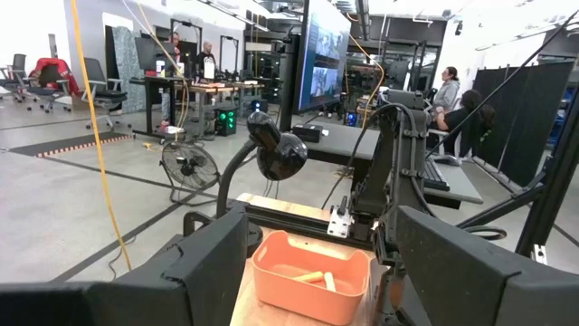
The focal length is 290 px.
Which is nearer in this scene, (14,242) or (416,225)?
(416,225)

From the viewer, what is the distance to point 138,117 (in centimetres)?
545.7

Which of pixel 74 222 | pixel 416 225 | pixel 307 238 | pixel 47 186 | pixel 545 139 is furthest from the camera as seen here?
pixel 545 139

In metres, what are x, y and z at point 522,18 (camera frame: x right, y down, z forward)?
(4.028, -2.576, 5.061)

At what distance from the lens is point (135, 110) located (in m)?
5.569

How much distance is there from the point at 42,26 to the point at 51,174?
3.946 metres

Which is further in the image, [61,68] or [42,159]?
[61,68]

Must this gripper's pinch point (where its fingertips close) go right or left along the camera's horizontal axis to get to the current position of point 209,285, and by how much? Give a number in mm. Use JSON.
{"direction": "left", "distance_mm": 30}

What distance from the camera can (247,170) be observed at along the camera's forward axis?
11.980ft

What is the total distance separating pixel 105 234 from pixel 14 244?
0.522 metres

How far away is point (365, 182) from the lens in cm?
65.9

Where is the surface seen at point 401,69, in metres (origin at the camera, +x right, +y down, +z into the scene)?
(1.779, -1.574, 4.742)

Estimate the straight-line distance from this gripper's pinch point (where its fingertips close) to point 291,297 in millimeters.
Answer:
438

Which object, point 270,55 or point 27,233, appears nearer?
point 27,233

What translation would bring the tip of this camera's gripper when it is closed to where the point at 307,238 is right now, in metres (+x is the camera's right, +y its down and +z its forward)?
(0.029, 0.167, 0.643)

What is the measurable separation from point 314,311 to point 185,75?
528.5 cm

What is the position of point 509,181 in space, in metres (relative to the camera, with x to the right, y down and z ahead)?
(2.891, 0.204, 3.846)

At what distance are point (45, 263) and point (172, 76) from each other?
3.724 metres

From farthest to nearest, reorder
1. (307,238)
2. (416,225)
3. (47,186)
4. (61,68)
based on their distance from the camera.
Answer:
1. (61,68)
2. (47,186)
3. (307,238)
4. (416,225)

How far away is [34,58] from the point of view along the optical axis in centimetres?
537.7

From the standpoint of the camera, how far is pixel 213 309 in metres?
0.074

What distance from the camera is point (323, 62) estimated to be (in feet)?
4.292

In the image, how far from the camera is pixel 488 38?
5433mm

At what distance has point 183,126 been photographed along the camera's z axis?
5.027 meters

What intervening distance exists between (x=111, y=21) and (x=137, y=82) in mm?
1599

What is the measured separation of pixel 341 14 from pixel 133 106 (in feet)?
17.301

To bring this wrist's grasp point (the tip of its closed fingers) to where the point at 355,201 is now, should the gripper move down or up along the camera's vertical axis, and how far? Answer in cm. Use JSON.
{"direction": "down", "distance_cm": 6.7}
